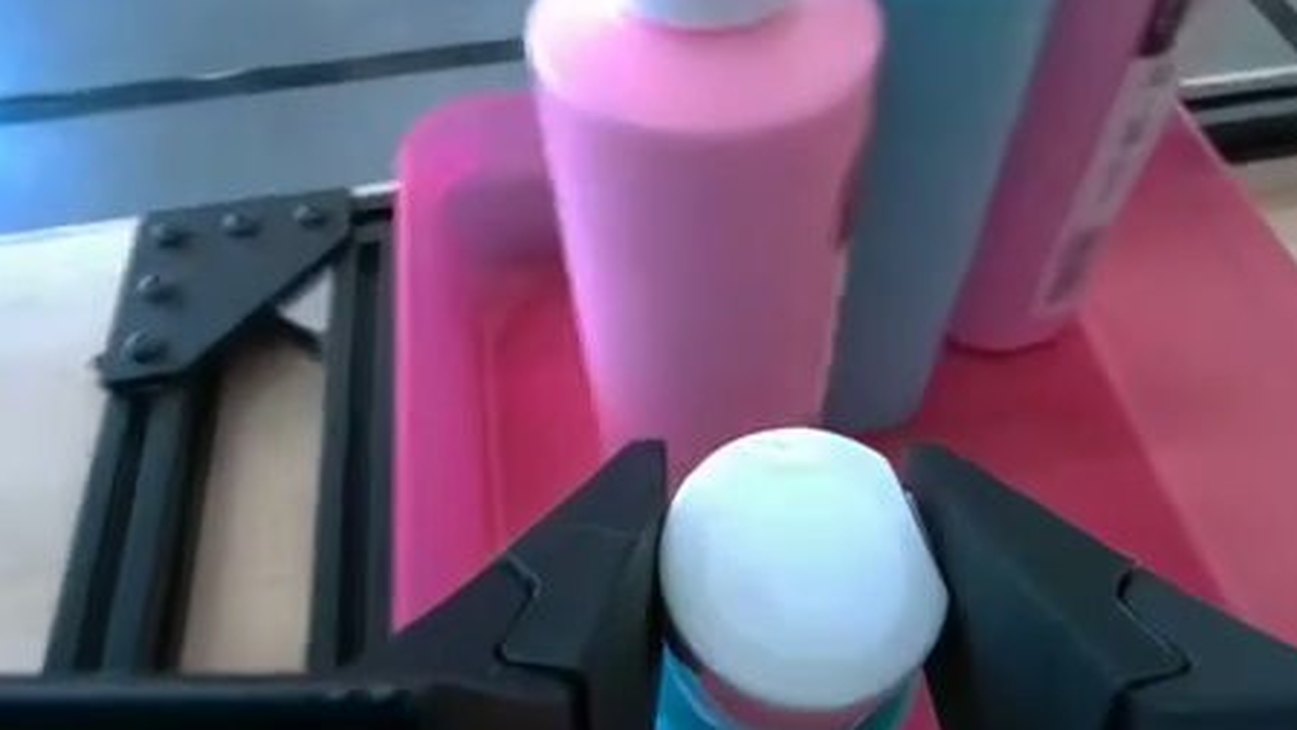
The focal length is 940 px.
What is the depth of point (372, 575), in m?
0.21
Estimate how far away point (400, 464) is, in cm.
16.9
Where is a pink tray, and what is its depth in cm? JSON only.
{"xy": [1202, 427], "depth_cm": 23.2}
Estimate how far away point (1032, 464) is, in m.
0.24
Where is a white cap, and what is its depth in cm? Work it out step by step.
Pixel: (803, 592)
Edges: (741, 438), (848, 704)
Size in pixels = √((848 - 741)² + (704 - 438)²) = 287 px
Actual size ≈ 2.6 cm
Depth = focal length × actual size / size in pixels = 940 × 2.6 / 287 = 8.5 cm
